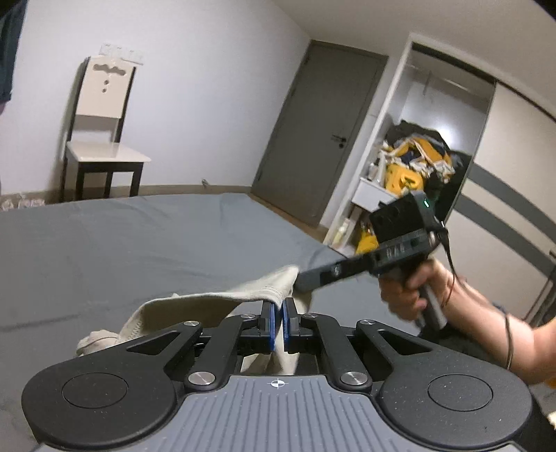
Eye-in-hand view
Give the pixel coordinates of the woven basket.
I can't answer that: there isn't a woven basket in the photo.
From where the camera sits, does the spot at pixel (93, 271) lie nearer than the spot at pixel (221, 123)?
Yep.
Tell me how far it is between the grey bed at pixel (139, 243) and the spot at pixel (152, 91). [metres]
Approximately 1.49 m.
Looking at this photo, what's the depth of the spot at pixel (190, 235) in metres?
Approximately 0.56 m.
